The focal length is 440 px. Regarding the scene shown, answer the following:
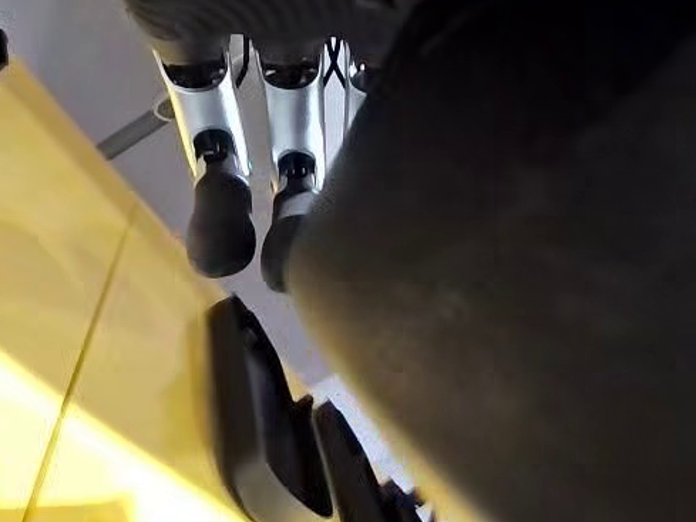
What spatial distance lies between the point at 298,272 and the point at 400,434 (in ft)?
0.091

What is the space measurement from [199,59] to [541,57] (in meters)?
0.110

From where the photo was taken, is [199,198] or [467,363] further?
[199,198]

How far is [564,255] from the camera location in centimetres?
4.6

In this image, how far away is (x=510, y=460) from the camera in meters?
0.048

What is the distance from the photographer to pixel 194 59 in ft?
0.420

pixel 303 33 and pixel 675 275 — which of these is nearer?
pixel 675 275

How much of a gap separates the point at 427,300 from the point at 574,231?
17 millimetres

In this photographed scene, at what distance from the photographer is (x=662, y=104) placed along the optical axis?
0.137 feet

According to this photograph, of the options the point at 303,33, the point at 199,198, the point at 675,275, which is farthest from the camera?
the point at 199,198

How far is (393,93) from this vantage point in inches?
2.17

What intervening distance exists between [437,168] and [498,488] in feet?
0.119

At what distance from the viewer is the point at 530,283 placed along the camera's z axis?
0.154 ft

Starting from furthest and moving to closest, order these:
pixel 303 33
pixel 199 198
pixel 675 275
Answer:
1. pixel 199 198
2. pixel 303 33
3. pixel 675 275

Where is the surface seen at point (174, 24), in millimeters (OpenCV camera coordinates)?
(-33, -45, 85)

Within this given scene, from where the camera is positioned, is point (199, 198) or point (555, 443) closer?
point (555, 443)

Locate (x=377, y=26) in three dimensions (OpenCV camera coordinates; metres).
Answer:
(0.004, -0.036, 0.070)

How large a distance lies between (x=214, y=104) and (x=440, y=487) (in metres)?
0.128

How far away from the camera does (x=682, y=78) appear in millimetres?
41

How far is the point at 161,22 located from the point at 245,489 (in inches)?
10.95

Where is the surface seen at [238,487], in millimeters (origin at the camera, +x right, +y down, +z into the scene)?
(-72, 149, 282)

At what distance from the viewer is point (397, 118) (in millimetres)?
54

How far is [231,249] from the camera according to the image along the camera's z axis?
0.130 metres
